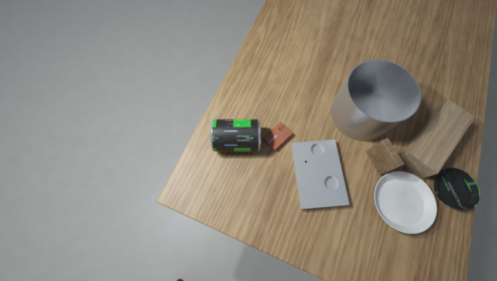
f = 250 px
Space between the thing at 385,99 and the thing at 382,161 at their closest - 0.8 inches
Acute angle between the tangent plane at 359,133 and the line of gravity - 1 degree
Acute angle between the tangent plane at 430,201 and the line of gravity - 40 degrees
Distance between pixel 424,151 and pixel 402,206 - 5.1 inches
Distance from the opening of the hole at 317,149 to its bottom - 0.3 inches
